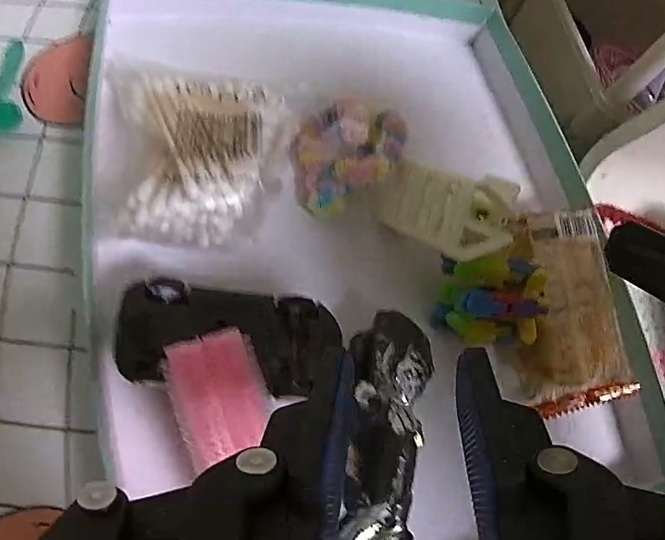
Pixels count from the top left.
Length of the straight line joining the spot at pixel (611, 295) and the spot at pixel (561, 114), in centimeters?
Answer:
approx 20.9 cm
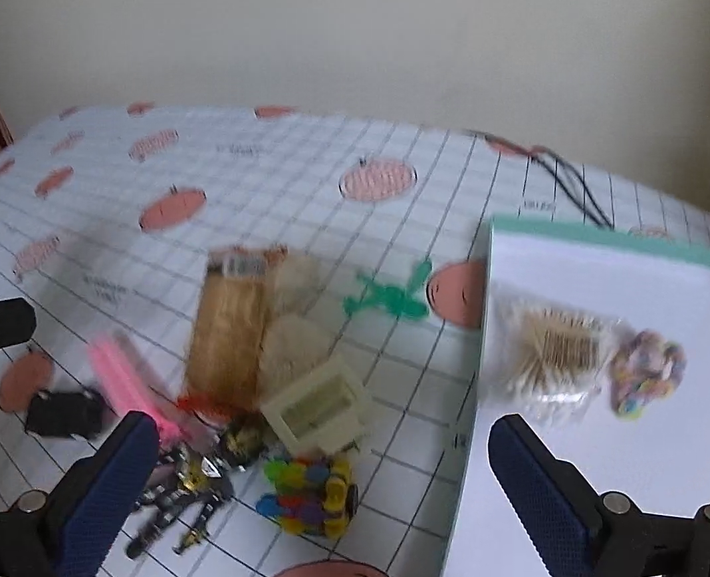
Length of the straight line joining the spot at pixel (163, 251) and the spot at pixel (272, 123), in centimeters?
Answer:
approx 22.1 cm
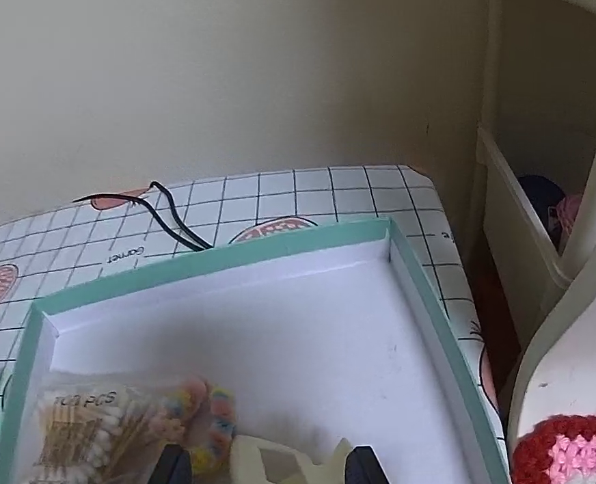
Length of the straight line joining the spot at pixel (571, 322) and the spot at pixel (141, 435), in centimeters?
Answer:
approx 18.6 cm
